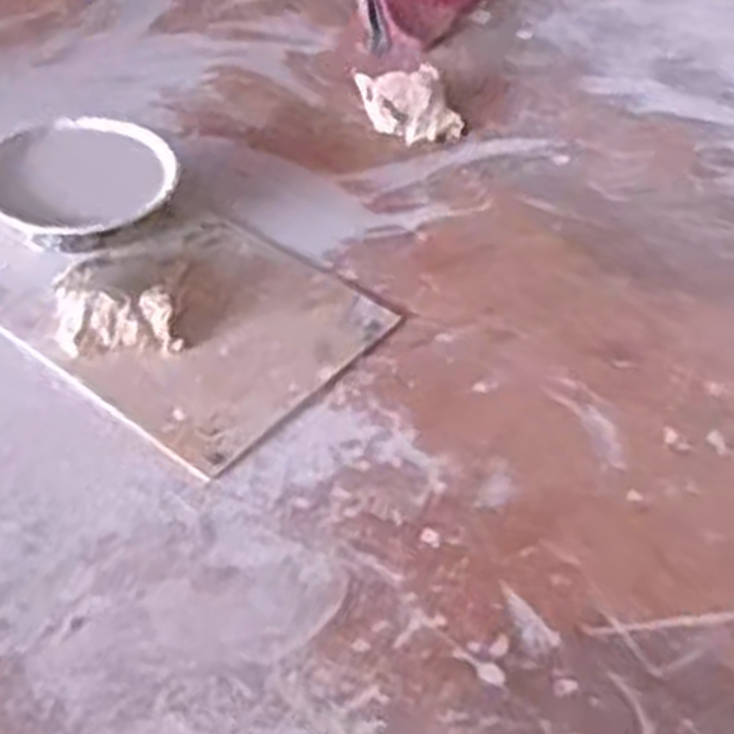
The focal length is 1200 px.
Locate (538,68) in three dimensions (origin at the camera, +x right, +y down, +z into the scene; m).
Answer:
(0.186, -0.323, 1.287)

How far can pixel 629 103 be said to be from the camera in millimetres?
1256

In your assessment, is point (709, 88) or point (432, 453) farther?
point (709, 88)

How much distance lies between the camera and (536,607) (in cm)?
80.2

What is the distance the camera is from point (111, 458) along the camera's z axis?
86.1cm

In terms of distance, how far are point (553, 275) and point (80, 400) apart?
0.42 m

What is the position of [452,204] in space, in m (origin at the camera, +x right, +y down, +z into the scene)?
(0.079, -0.152, 1.114)

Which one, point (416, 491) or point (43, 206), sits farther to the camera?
point (43, 206)

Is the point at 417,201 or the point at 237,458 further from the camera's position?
the point at 417,201

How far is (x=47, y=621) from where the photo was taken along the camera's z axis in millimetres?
766

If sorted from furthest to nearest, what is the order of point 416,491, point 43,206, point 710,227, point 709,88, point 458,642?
point 709,88, point 710,227, point 43,206, point 416,491, point 458,642

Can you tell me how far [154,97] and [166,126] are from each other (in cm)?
5.6

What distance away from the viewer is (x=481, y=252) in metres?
1.06

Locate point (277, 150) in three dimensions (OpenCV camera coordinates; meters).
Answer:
(-0.089, -0.214, 1.165)

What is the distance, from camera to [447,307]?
3.302 feet

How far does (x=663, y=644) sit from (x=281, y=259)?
44.9 centimetres

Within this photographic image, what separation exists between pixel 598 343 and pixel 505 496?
187mm

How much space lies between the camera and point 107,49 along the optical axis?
1.27m

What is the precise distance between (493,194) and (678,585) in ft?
1.46

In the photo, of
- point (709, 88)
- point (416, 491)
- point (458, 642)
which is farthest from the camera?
point (709, 88)

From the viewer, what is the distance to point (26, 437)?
87.0 centimetres

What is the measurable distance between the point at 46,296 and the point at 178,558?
27.6cm

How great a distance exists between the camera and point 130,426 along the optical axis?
2.902 feet
